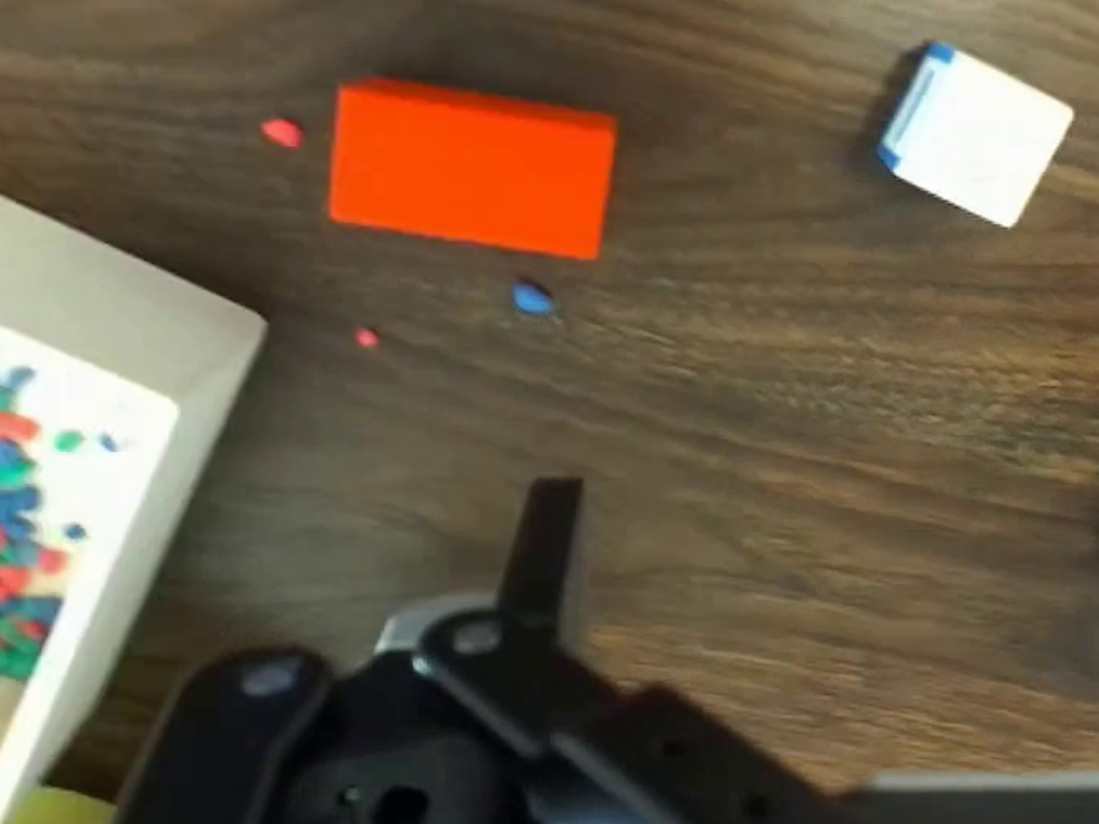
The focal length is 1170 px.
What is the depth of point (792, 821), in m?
0.085
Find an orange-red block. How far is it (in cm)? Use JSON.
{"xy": [462, 166], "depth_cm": 26.4}
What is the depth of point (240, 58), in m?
0.282
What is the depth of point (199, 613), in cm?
32.2
